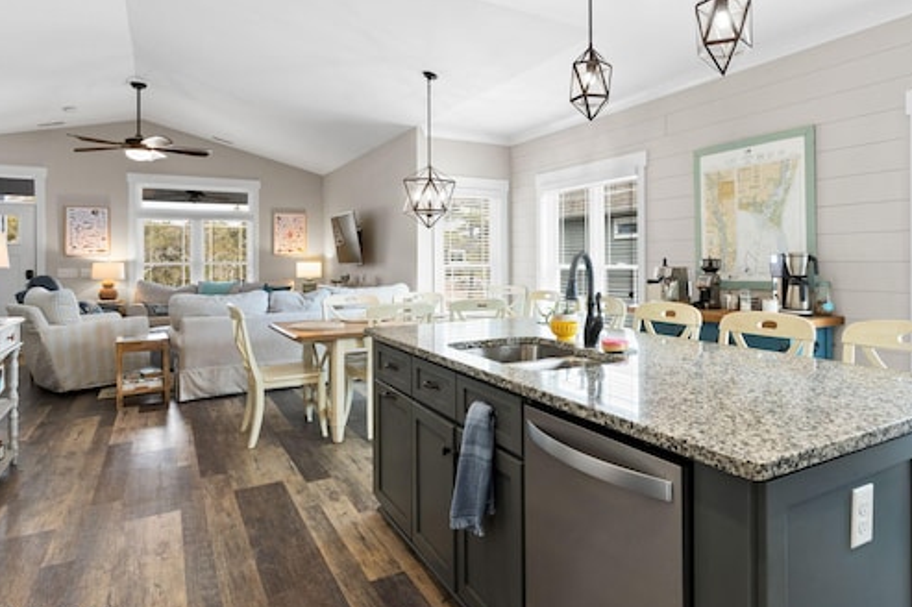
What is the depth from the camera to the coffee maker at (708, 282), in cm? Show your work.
Edge pixels: (709, 256), (708, 308)
Real size parallel to the image plane ≈ 37.4 cm
Size in pixels = sqrt((709 - 708)^2 + (308 - 256)^2) = 52 px
Focal length ≈ 600 px
Distance from the camera = focal length * real size / size in pixels = 600 * 37.4 / 52 = 431.5 cm
